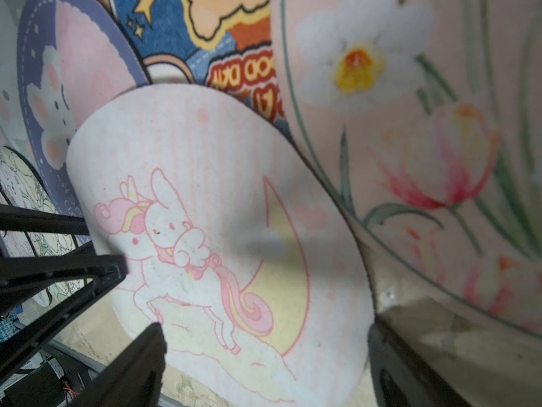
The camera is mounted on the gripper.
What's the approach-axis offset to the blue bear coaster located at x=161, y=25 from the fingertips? The blue bear coaster located at x=161, y=25 lies ahead of the gripper tips, along the gripper axis, by 6.3 cm.
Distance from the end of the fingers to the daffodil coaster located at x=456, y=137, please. Measured from the fingertips, the daffodil coaster located at x=456, y=137 is 8.7 cm away.
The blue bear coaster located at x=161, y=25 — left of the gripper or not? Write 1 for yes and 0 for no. 1
